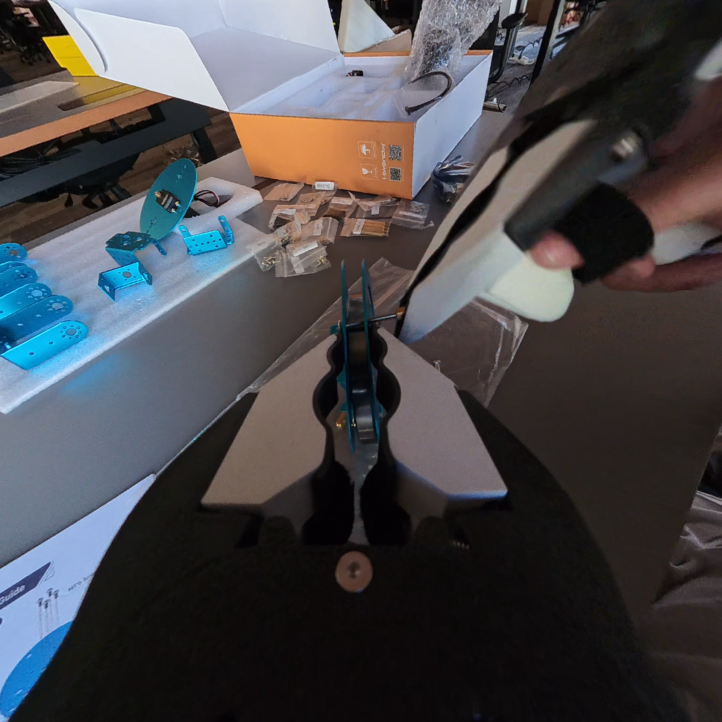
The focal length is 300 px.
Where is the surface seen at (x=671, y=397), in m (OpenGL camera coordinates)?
(0.229, -0.027, -0.223)

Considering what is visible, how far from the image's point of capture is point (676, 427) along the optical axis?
211 mm

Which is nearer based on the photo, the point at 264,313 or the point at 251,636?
the point at 251,636

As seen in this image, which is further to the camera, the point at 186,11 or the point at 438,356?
the point at 186,11

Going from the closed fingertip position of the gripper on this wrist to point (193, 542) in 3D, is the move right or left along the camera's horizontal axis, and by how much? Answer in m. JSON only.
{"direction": "left", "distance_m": 0.032}

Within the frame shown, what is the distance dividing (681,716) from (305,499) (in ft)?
0.210

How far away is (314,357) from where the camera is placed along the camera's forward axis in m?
0.112

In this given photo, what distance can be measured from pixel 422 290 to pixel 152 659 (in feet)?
0.430

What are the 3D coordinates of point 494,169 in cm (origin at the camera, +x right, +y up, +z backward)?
(6.1, 8.8, -13.9)

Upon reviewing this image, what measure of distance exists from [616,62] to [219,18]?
91.0 centimetres

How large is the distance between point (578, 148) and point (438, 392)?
0.286 feet

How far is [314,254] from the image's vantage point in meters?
0.347

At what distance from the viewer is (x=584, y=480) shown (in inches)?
7.77

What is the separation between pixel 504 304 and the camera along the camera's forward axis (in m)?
0.135

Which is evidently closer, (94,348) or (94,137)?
(94,348)

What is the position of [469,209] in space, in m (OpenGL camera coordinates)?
(0.051, 0.071, -0.143)

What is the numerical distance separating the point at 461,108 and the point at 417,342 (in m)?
0.419

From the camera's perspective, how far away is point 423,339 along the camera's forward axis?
0.274 m

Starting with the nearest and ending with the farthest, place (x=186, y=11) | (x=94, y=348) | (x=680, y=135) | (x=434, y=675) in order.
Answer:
1. (x=434, y=675)
2. (x=680, y=135)
3. (x=94, y=348)
4. (x=186, y=11)

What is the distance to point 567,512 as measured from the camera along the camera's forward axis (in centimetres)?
6.2

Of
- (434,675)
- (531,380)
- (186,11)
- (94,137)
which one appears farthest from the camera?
(94,137)

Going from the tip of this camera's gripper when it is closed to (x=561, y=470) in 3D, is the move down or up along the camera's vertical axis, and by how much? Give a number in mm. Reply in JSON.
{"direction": "down", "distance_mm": 88}

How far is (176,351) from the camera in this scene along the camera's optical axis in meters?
0.295

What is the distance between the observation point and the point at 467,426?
0.271ft

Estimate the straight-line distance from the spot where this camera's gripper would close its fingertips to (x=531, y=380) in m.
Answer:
0.165

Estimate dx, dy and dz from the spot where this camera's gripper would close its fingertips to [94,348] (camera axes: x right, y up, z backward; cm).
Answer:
(-26.5, -0.2, -14.9)

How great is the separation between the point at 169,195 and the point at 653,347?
54.4 cm
